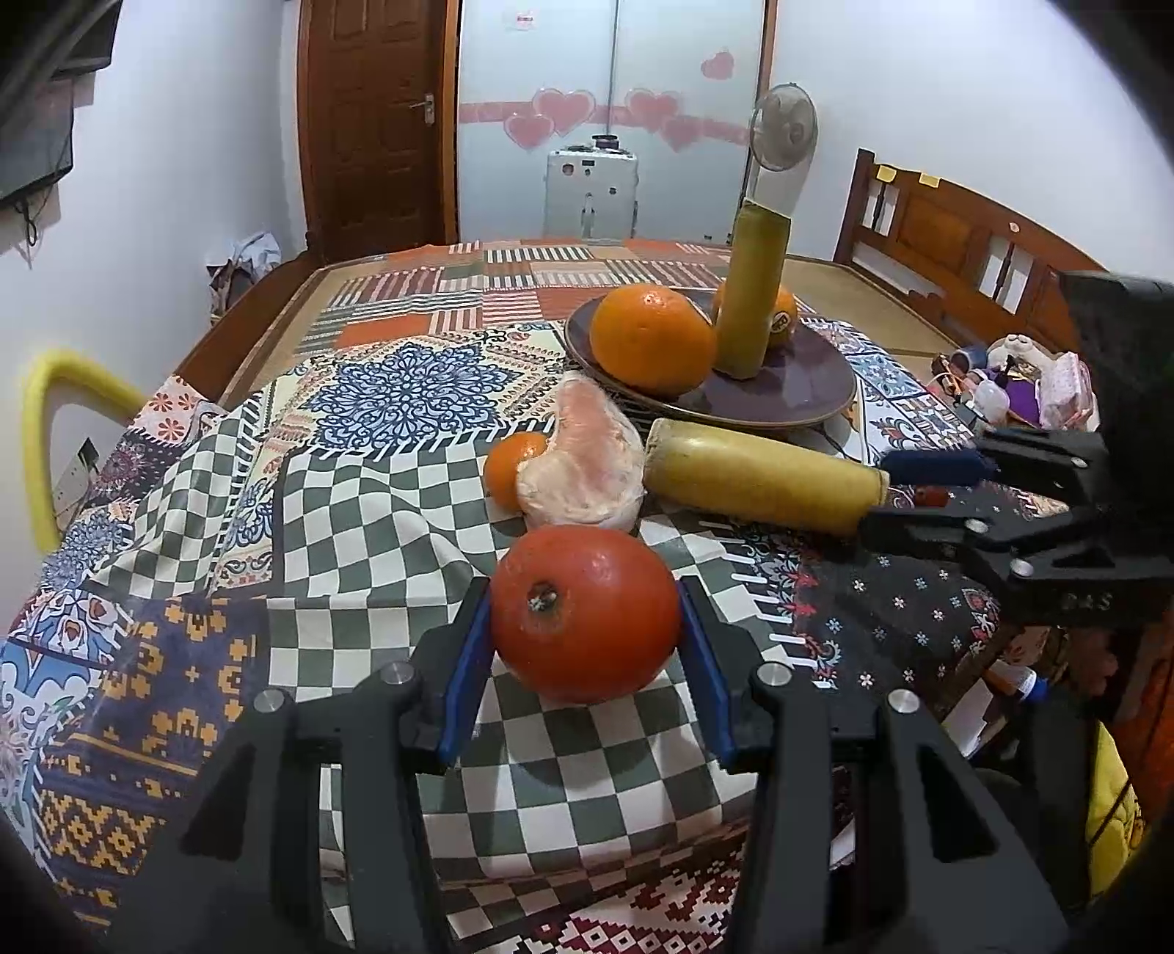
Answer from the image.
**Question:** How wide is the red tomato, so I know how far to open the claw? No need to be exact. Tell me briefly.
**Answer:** roughly 4 cm

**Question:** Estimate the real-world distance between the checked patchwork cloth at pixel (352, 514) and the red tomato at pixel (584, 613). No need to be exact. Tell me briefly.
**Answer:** 13 cm

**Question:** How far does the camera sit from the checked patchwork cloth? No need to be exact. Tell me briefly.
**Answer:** 17 cm, roughly.

